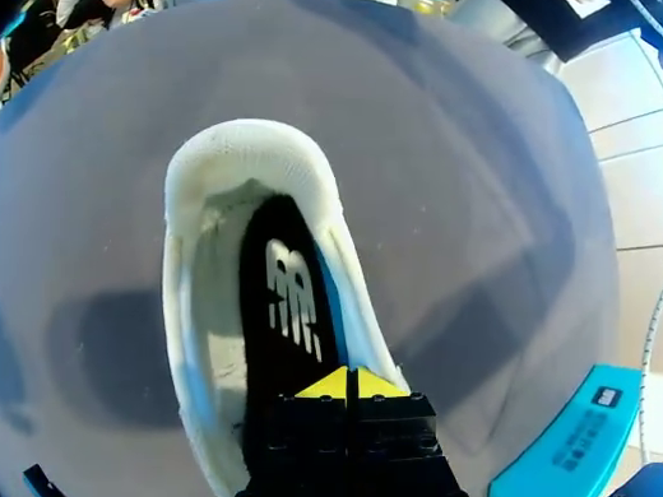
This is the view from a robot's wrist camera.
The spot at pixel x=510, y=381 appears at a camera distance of 0.221 metres.
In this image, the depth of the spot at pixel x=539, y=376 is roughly 0.239 metres.
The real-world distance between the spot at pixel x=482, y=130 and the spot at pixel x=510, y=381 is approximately 0.281 metres.
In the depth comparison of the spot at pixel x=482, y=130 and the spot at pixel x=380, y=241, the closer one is the spot at pixel x=380, y=241.
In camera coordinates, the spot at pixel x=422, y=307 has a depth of 0.197 metres.
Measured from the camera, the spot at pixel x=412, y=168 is 0.208 metres away.
